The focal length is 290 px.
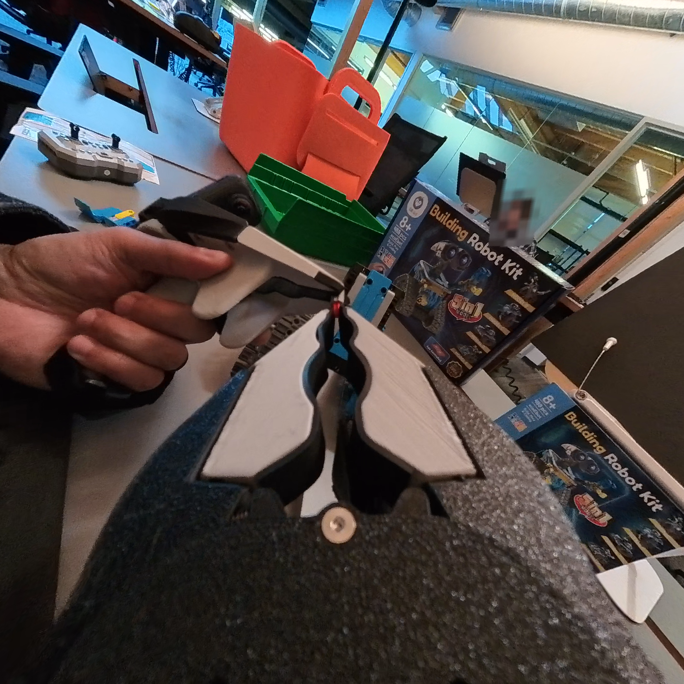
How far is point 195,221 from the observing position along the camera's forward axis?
6.52 inches

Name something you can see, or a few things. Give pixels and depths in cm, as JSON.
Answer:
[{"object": "grey controller", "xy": [88, 155], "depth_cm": 37.6}, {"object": "green tray", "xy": [314, 218], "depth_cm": 53.0}, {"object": "kit box", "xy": [462, 281], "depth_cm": 48.8}]

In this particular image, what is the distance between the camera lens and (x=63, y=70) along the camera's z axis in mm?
643

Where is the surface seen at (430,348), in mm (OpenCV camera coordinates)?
(170, 13, 550)

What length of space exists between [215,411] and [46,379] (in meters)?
0.143

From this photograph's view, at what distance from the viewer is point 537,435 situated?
381mm

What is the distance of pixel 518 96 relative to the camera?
383.0cm

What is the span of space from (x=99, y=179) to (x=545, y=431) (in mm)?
699

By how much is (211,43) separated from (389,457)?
9.965 ft

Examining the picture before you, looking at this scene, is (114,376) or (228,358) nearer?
(114,376)

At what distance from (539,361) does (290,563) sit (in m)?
4.074

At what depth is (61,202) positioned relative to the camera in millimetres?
332

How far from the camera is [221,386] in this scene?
0.871 ft

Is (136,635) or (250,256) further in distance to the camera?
(250,256)

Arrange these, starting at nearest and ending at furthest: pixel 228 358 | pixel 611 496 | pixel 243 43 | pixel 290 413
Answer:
pixel 290 413, pixel 228 358, pixel 611 496, pixel 243 43

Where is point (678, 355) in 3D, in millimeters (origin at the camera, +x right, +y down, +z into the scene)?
(394, 16, 336)

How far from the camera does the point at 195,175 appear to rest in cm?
59.5

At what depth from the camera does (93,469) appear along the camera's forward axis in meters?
0.176
